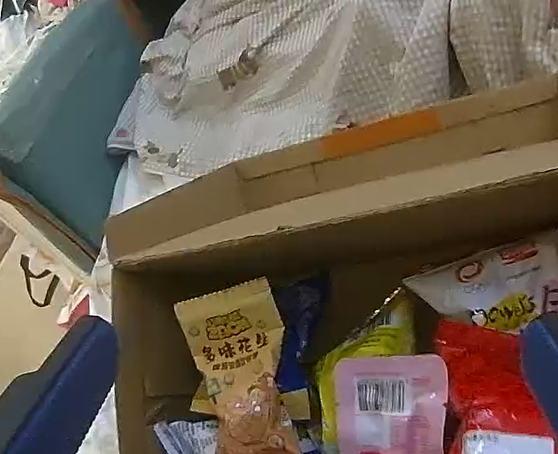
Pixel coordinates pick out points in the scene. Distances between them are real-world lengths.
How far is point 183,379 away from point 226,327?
79mm

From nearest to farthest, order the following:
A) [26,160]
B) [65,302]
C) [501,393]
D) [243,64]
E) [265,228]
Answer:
[501,393], [265,228], [26,160], [243,64], [65,302]

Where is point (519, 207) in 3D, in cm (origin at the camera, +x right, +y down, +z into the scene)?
(11.6, -0.8, 22.7)

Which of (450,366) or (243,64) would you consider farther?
(243,64)

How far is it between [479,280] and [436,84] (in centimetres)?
24.7

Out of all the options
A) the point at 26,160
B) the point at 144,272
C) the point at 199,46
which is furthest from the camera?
the point at 199,46

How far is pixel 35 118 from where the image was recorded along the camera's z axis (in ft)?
1.955

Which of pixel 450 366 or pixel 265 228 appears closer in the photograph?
pixel 450 366

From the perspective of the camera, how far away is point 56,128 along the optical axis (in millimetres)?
632

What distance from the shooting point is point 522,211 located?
234 mm

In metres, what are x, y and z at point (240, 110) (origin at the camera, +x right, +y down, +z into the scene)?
(-0.050, -0.149, 0.644)

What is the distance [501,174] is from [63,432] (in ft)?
0.628

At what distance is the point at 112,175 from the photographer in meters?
0.726

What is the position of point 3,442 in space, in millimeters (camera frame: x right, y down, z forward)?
(-48, 38, 73)

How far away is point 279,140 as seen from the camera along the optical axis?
1.897ft

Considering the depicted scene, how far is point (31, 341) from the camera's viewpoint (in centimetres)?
151.5

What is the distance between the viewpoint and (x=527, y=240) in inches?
10.20

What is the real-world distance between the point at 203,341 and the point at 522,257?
18.4 centimetres

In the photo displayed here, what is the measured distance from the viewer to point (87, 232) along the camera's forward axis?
2.114 ft

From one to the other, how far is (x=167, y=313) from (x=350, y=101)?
0.292m

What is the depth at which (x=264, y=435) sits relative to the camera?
24.6 centimetres

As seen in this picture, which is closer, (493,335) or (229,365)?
(493,335)

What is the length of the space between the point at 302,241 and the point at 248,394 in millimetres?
87
